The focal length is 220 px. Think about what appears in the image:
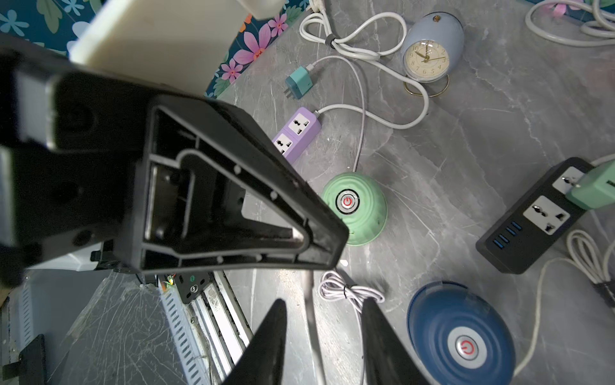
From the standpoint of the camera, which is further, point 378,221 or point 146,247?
point 378,221

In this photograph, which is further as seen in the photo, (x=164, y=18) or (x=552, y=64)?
(x=552, y=64)

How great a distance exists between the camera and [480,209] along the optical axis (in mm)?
312

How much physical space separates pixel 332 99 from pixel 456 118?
0.226 metres

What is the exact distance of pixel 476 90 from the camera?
361 millimetres

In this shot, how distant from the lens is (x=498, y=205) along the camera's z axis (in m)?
0.307

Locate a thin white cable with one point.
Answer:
(310, 299)

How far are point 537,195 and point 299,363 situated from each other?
0.394m

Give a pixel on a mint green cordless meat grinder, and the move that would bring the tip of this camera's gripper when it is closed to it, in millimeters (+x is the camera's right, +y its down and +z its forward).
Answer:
(361,213), offset (51, -22, 157)

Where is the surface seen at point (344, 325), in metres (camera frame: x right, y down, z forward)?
(0.040, 0.193, 0.324)

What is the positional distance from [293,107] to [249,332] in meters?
0.413

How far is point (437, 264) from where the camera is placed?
0.310m

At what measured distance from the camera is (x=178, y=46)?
0.266 feet

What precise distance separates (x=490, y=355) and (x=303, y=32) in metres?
0.609

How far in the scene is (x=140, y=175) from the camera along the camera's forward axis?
0.073 meters

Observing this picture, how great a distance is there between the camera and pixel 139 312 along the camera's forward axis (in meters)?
0.440

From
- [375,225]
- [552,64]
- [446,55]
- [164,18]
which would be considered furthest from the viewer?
[552,64]

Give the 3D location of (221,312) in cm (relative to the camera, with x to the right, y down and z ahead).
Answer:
(-17.4, 21.0, 38.9)

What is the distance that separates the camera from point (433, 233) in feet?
1.056
